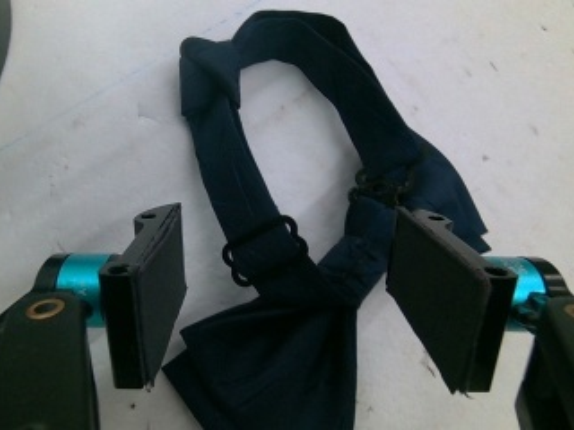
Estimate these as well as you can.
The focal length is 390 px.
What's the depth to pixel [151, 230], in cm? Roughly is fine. 8 cm
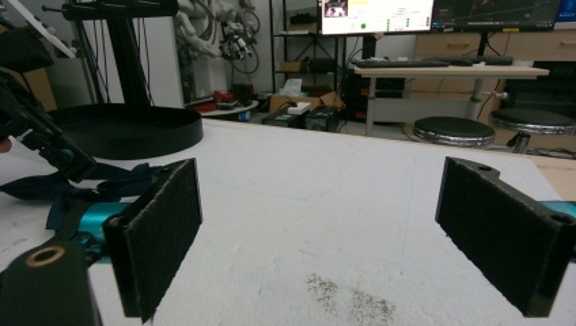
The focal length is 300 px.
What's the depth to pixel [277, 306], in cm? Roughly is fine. 16 cm
